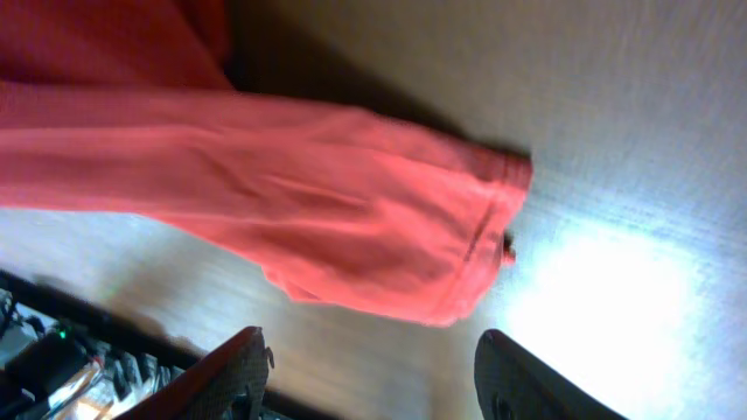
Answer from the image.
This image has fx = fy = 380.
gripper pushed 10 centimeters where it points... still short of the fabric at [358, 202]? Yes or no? Yes
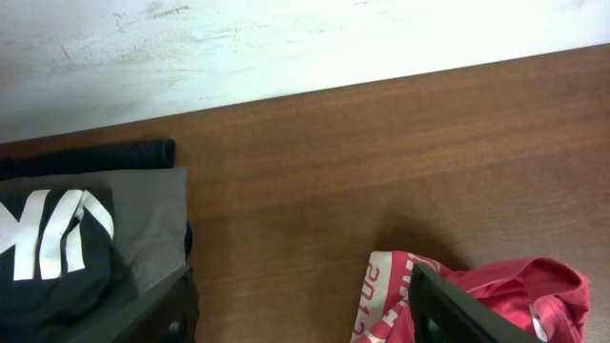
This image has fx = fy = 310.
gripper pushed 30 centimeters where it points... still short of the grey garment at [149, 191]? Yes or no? No
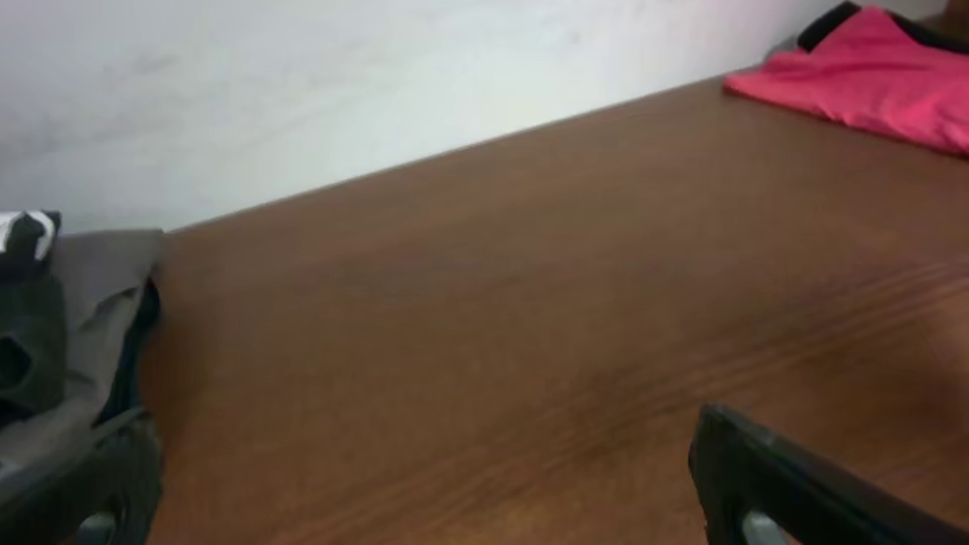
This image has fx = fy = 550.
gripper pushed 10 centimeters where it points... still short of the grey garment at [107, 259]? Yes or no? Yes
